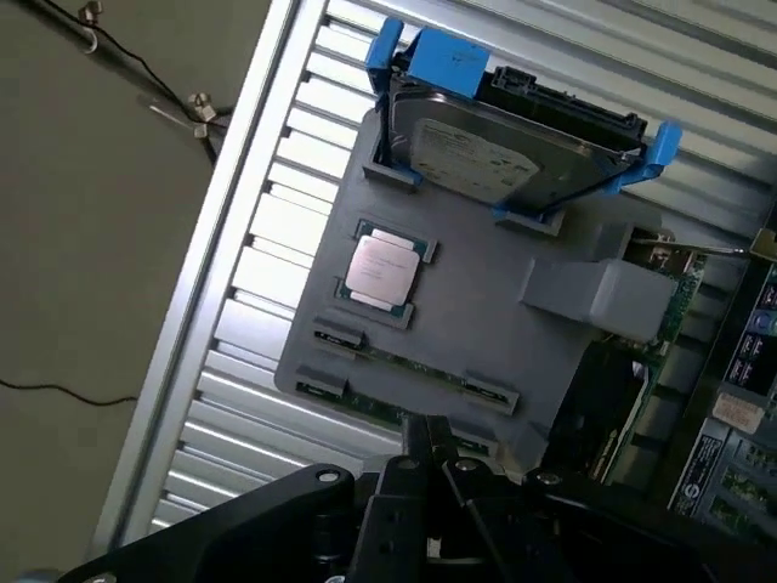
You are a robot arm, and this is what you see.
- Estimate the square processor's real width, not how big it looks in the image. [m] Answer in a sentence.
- For the square processor, the width is 0.043 meters.
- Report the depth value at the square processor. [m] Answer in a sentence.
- In camera coordinates, the square processor has a depth of 0.316 meters.
